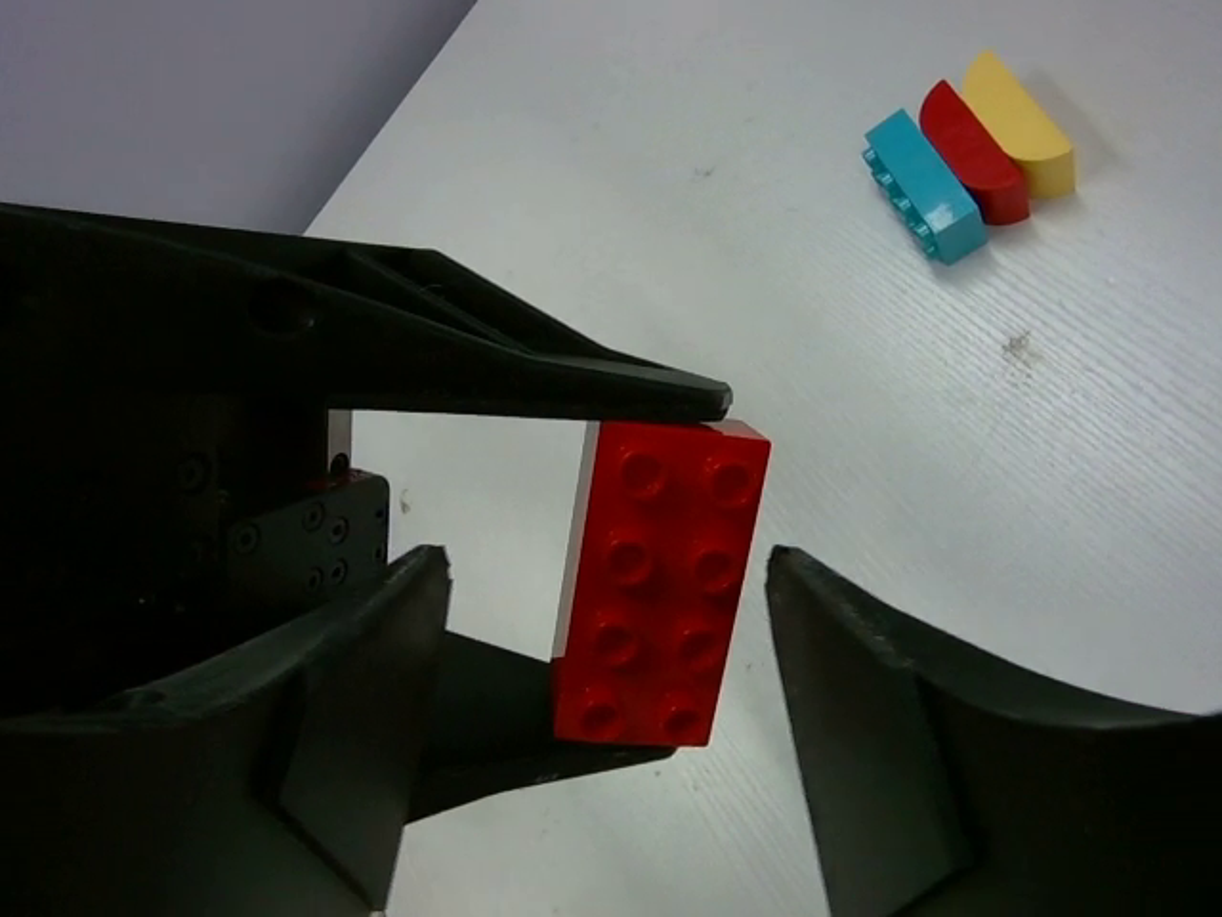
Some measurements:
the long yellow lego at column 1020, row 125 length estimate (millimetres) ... 68
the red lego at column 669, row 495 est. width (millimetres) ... 32
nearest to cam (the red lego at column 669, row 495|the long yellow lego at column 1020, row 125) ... red lego
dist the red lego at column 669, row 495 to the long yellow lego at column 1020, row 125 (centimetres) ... 27
